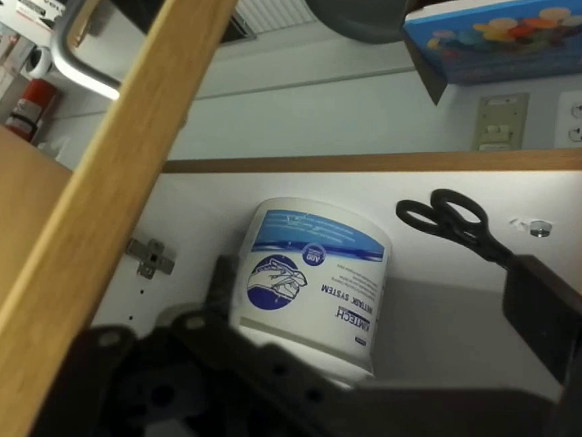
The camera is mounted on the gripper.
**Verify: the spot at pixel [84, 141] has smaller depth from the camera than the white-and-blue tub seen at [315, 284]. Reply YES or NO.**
NO

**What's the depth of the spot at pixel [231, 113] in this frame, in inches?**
around 45.7 inches

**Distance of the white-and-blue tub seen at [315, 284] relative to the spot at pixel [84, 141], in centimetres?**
around 127.8 centimetres

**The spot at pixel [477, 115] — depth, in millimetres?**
around 790 millimetres

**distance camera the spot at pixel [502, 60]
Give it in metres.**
around 0.706 metres

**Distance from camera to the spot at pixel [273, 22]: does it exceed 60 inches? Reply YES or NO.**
NO

